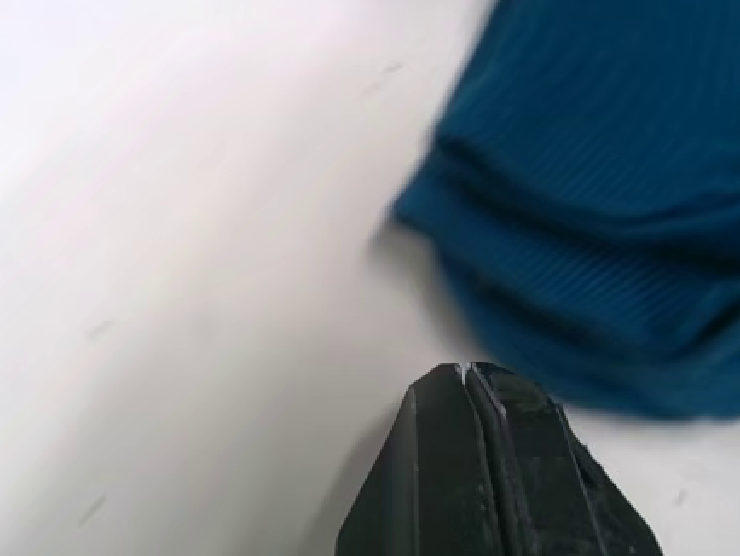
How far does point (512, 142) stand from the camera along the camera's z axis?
11.1 cm

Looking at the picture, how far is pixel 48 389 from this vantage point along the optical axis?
11.1 centimetres

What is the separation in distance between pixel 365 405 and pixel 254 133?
0.059 metres

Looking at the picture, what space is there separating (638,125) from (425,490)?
0.258ft

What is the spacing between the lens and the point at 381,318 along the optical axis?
11.5cm

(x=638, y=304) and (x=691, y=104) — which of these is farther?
(x=691, y=104)

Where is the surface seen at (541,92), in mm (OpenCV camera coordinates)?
(30, -32, 118)

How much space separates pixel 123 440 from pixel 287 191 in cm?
5.2

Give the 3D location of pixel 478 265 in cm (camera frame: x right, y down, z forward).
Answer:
(1.7, -0.2, 10.3)

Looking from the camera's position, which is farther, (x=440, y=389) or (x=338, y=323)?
(x=338, y=323)

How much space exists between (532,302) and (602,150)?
0.099ft

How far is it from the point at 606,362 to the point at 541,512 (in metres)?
0.041

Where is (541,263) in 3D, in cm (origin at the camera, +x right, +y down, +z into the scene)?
(2.6, -0.2, 10.0)

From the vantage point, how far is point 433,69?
0.467 feet

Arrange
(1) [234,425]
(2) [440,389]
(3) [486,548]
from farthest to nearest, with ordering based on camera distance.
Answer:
(1) [234,425]
(2) [440,389]
(3) [486,548]

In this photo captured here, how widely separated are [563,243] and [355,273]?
3.7cm

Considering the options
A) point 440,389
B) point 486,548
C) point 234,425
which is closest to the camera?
point 486,548

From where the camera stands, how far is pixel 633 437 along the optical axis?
0.099 metres

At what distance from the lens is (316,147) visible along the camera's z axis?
133mm

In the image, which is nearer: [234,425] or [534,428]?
[534,428]

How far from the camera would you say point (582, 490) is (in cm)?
6.4

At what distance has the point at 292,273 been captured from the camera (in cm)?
12.0

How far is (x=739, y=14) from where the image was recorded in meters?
0.129
